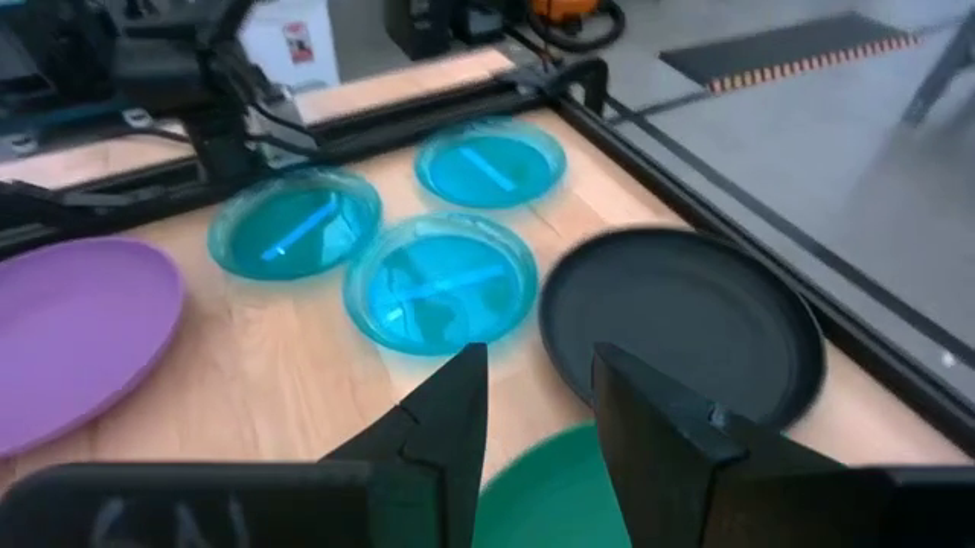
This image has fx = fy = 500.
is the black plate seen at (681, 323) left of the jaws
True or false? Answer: False
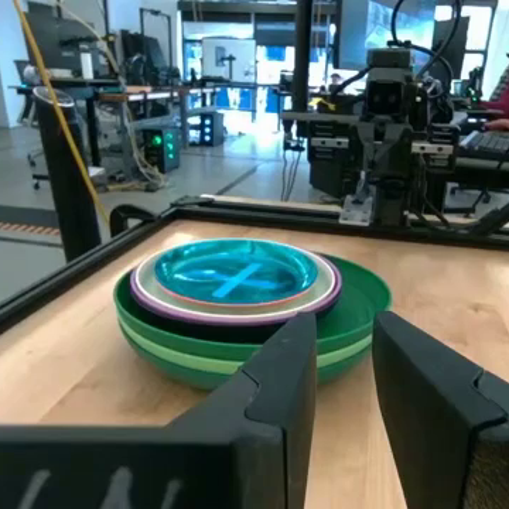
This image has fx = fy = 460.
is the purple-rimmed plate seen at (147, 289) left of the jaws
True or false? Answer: True
